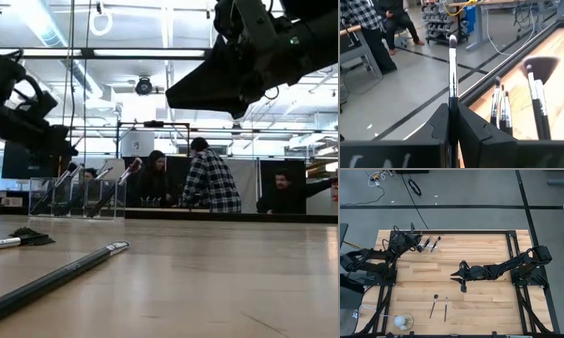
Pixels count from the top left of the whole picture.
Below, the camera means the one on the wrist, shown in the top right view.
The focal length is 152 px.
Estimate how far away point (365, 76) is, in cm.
258.1
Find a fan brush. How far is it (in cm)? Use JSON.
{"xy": [540, 65], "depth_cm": 16.5}
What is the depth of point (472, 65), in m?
2.172
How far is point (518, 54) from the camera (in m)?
0.410
